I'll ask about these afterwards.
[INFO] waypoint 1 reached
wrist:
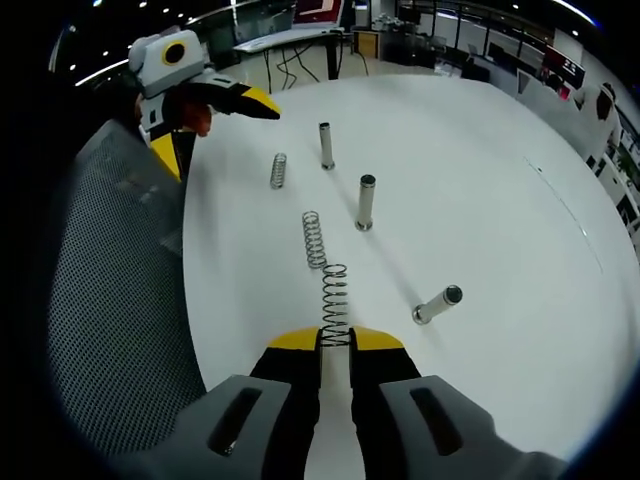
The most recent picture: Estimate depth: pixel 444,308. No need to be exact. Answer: 113 mm
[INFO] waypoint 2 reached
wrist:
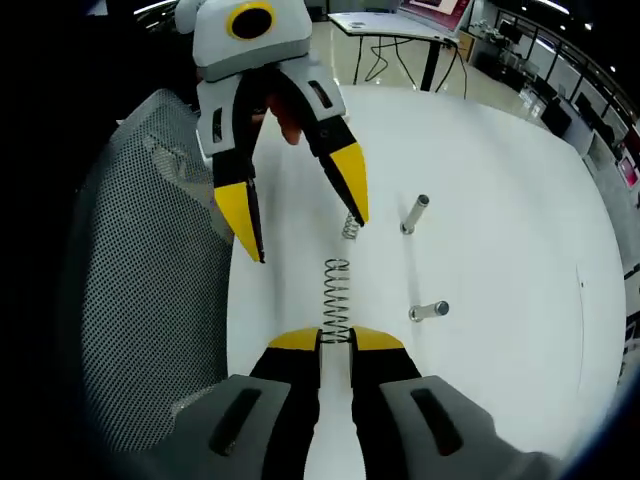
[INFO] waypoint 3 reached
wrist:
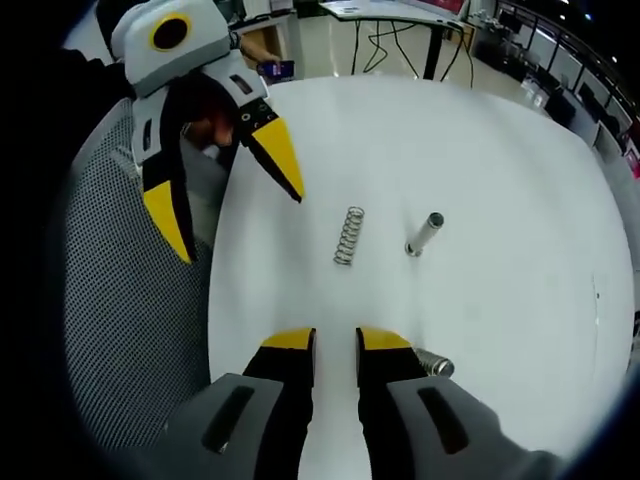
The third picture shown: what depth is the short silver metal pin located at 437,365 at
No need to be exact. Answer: 97 mm
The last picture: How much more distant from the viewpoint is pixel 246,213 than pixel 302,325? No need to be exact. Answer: 48 mm
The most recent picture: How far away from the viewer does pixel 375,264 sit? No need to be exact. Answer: 179 mm
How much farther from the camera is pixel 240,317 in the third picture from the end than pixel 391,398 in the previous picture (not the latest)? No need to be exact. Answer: 112 mm
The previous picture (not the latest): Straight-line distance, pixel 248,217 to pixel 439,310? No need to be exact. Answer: 145 mm
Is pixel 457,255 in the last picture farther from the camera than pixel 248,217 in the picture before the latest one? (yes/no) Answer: Yes
